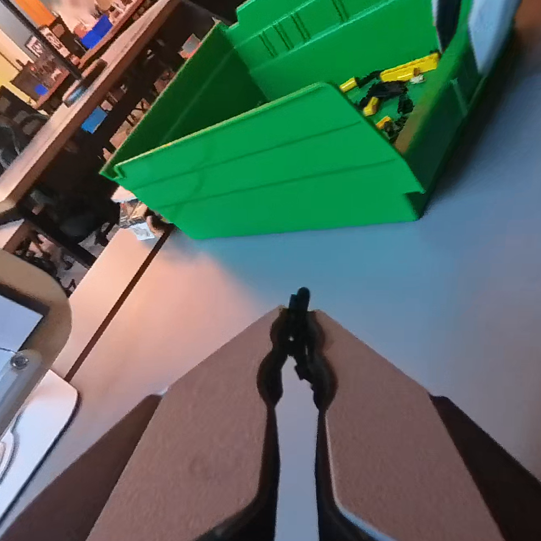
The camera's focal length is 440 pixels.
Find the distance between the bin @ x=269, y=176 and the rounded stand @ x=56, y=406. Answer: roughly 12.0 inches
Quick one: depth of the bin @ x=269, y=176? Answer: roughly 12.1 inches
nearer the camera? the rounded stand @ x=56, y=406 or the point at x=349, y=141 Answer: the point at x=349, y=141
